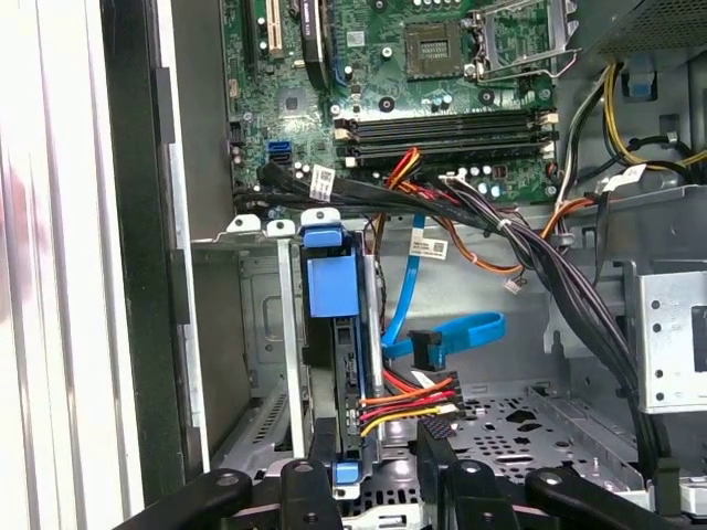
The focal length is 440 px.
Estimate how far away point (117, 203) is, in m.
0.178
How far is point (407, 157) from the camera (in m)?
0.267
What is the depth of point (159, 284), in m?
0.179
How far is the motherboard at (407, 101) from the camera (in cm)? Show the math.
Actual size ≈ 24.4 cm
Opposite edges: (228, 101), (552, 101)
Size in the image = 552 − 228 = 324 px
Depth = focal length × actual size ÷ size in the image = 440 × 24.4 ÷ 324 = 33.1 cm
